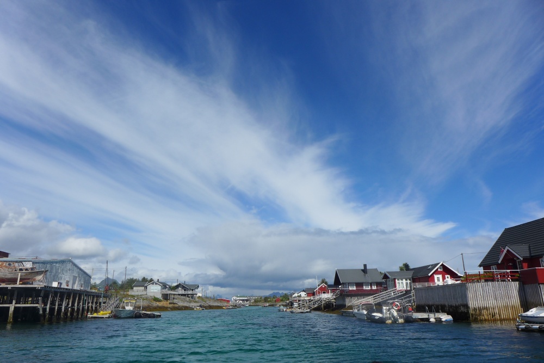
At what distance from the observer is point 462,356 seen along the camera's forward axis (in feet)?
71.1

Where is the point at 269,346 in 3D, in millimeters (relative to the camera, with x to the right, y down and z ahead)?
(-258, 14264, 28938)

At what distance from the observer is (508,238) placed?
154ft

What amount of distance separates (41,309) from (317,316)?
47.5m

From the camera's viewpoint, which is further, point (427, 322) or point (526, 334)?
point (427, 322)

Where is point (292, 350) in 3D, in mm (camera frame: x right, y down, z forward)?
(1633, 13501, 26859)

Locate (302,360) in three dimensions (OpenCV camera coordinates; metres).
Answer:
(2.08, 12.10, 22.75)

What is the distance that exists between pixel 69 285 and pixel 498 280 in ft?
237

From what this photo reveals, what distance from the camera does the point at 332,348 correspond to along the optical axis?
2673 centimetres

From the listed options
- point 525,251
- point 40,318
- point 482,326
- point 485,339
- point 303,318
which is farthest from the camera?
point 303,318

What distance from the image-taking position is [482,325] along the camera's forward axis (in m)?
35.0

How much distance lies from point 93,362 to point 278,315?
5757 cm

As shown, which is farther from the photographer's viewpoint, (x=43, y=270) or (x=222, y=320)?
(x=222, y=320)

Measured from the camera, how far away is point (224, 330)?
4519cm

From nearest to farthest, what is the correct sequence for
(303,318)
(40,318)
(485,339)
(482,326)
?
(485,339), (482,326), (40,318), (303,318)

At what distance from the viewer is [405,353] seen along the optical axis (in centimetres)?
2367

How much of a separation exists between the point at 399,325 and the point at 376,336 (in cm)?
1050

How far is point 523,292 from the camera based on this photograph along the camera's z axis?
37438 mm

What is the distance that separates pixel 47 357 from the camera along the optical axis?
24328 mm

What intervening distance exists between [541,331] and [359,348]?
16.1 m

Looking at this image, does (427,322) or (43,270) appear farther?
(43,270)

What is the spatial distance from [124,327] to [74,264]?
25.5 meters

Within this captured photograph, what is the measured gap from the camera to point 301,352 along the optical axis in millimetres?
25688
